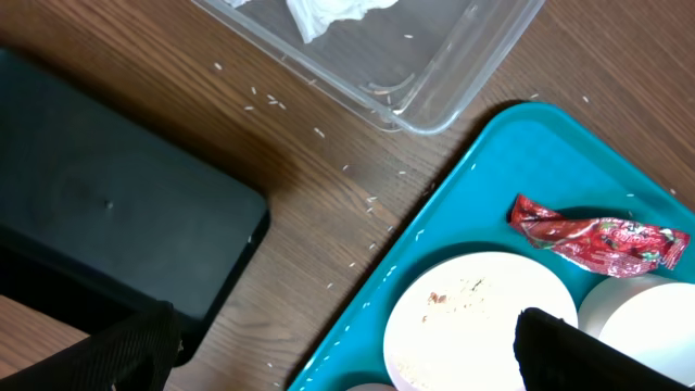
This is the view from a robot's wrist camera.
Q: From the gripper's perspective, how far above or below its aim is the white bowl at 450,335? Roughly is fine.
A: Shift 0.20 meters down to line up.
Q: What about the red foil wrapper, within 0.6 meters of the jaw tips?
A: yep
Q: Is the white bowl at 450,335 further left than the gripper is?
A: nope
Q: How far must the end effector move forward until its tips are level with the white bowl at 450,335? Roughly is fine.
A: 0.18 meters in the pointing direction.
